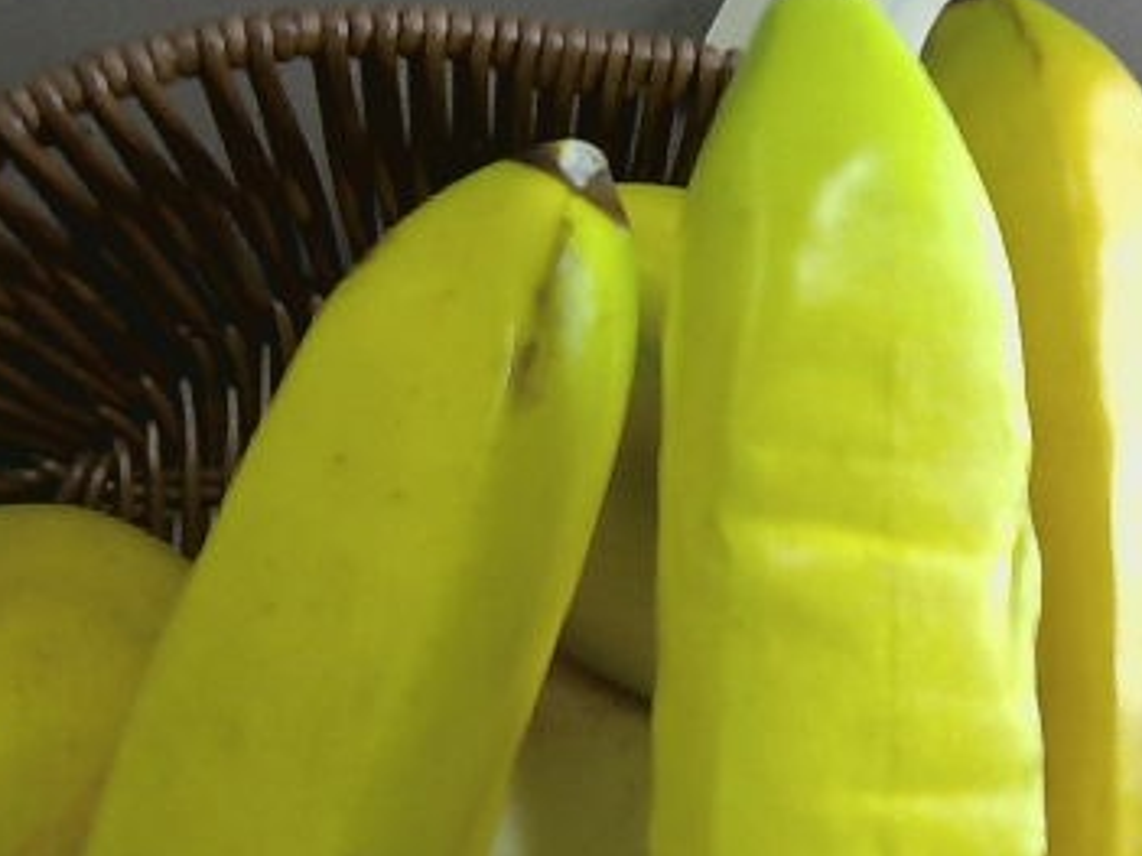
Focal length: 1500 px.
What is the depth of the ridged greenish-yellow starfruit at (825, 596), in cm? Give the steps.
True span ≈ 3.2 cm
Endpoints: (658, 592), (1038, 603)
Apparent span = sqrt((1038 - 658)^2 + (603 - 592)^2) = 380 px
Distance = focal length * true span / apparent span = 1500 * 3.2 / 380 = 12.6 cm
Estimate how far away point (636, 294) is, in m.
0.172
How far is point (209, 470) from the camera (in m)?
0.239
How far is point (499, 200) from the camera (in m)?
0.169
